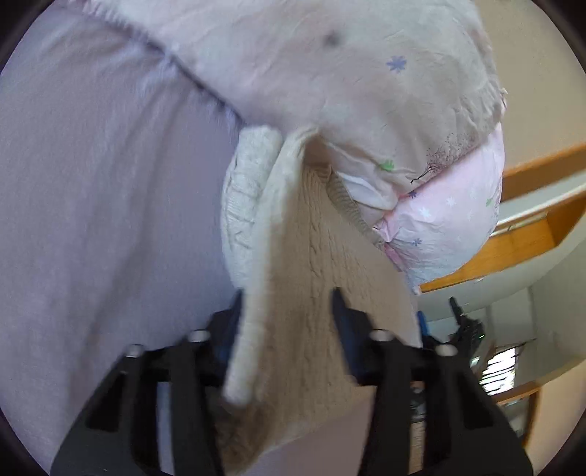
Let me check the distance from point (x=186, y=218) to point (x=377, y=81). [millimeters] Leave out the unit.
195
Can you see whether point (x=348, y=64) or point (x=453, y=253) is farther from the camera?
point (x=453, y=253)
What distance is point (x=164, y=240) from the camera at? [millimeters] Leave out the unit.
109
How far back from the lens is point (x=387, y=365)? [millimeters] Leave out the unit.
62
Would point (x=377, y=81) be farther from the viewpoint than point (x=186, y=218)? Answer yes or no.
Yes
